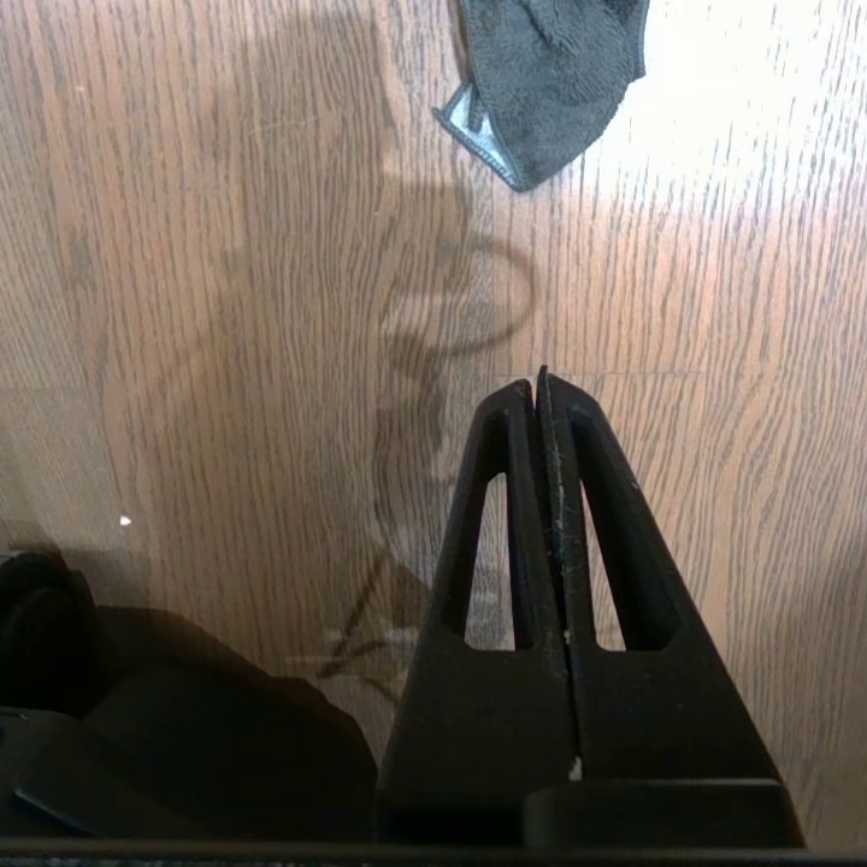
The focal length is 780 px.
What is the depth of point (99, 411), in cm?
48.6
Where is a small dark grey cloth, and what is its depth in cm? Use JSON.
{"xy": [553, 46], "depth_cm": 35.0}
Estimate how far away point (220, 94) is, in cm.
41.2
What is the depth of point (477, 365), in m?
0.466
